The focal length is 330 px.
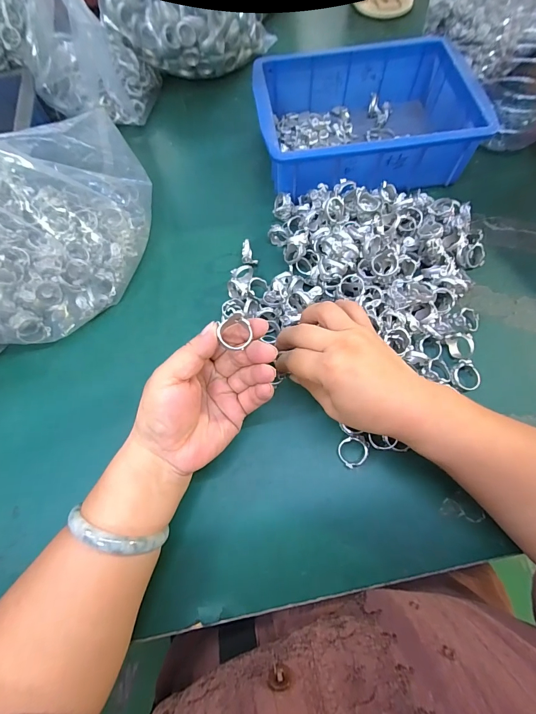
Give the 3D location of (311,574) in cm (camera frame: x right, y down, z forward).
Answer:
(3.4, 16.9, 25.7)

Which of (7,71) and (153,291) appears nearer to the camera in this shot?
(153,291)

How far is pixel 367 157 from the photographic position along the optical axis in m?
0.358

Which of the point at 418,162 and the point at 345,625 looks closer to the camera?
the point at 345,625

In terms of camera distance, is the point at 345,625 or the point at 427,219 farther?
the point at 427,219

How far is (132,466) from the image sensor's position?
0.223 meters

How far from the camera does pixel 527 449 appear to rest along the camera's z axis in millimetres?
226

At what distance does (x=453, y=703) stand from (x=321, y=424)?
18.2 cm

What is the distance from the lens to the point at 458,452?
22.8 cm

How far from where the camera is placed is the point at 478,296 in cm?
34.7

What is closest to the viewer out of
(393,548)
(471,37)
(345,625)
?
(345,625)

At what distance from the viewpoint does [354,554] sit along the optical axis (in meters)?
0.263

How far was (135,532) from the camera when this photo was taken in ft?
0.714

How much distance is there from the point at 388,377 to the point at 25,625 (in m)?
0.274

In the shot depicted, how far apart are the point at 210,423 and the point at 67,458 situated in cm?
16.0

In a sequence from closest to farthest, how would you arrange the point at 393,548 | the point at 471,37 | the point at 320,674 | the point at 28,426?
the point at 320,674 → the point at 393,548 → the point at 28,426 → the point at 471,37

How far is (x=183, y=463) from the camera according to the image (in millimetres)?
231

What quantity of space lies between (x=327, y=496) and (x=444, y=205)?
0.332m

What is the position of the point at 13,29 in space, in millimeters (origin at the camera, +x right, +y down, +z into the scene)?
(-296, -381, 384)

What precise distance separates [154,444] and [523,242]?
43.7 cm

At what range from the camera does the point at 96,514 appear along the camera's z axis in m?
0.216

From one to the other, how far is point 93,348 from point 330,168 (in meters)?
0.318

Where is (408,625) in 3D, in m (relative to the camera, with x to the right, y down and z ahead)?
(0.082, 0.156, 0.192)
